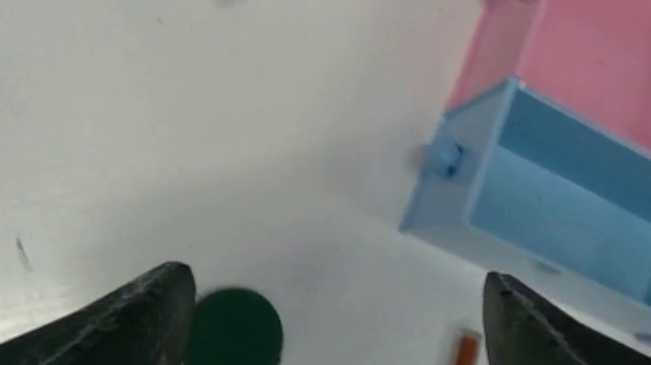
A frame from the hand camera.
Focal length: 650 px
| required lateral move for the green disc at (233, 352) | left |
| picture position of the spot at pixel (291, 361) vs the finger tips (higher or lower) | lower |
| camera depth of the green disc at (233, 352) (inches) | 12.3 |
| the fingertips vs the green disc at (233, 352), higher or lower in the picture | higher |
